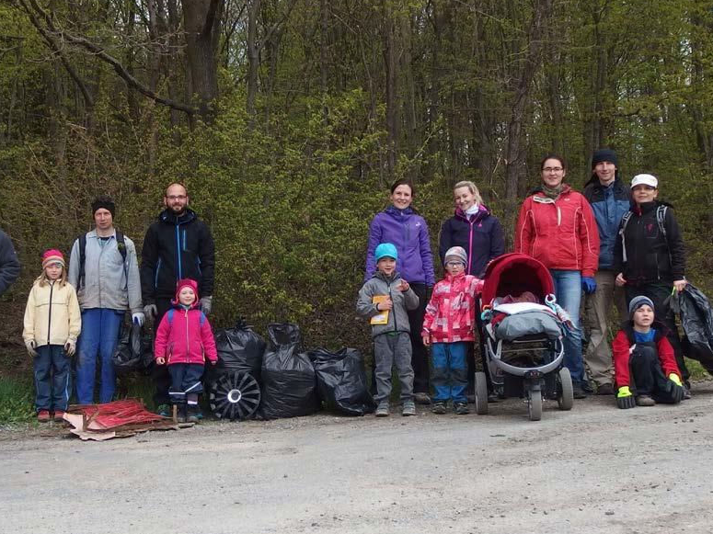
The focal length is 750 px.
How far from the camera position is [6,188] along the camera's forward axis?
1073cm

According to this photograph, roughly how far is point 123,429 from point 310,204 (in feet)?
11.4

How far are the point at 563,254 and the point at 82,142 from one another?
5917 mm

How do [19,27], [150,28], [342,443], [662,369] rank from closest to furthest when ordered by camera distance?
[342,443] → [662,369] → [19,27] → [150,28]

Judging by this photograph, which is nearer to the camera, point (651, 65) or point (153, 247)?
point (153, 247)

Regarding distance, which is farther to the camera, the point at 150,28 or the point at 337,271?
the point at 150,28

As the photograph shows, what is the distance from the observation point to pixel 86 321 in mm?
7938

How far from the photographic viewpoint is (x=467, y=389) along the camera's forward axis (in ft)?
26.4

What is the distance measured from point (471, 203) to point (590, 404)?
2.37 metres

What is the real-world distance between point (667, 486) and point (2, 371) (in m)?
8.98

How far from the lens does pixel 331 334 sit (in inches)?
365

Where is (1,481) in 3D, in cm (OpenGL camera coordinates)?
(-262, -158, -548)

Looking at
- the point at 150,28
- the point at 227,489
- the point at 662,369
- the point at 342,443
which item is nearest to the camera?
the point at 227,489

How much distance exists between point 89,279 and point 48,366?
990 mm

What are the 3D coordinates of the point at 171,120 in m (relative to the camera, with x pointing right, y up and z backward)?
(-3.34, 2.64, -13.50)

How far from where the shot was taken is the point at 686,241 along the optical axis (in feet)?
44.1

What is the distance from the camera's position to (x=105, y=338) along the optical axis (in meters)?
7.98

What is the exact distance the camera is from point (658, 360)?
24.7ft

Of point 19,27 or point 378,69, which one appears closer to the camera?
point 19,27

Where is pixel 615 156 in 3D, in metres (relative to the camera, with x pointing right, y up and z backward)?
(2.81, 1.20, -8.31)

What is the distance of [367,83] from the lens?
19.1 metres

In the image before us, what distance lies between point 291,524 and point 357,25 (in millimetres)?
16244

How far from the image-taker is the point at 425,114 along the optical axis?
2038 cm
